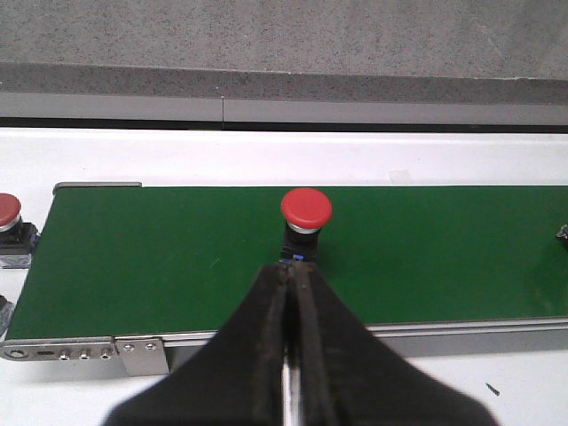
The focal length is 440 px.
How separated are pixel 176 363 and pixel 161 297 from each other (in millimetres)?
71

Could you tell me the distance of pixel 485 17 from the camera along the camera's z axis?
649 millimetres

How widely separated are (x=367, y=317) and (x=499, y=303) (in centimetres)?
11.4

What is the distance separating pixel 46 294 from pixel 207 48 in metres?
0.338

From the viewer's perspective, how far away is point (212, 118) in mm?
577

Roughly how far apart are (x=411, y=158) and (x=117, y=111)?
383 millimetres

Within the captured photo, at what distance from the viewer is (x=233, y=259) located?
373 mm

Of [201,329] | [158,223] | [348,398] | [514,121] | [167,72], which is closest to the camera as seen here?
[348,398]

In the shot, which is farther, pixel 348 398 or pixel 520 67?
pixel 520 67

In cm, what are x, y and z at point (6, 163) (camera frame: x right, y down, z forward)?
(-31.9, -3.6, 50.8)

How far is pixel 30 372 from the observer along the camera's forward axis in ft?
1.189

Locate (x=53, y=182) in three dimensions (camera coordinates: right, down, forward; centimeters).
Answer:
(-26.0, -1.4, 49.6)

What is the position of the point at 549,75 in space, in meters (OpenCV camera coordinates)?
(0.334, -0.151, 0.557)

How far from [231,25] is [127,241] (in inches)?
13.44

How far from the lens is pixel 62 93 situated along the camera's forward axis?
0.520 metres

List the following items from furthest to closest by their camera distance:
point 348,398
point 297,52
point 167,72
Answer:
1. point 297,52
2. point 167,72
3. point 348,398

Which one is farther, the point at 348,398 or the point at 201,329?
the point at 201,329

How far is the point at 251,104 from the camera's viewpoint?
0.561 metres

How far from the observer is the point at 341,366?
65mm

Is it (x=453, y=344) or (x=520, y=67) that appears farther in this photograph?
(x=520, y=67)

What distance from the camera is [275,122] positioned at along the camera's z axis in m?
0.592

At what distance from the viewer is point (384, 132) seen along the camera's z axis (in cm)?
61.7

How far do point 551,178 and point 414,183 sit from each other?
0.187m
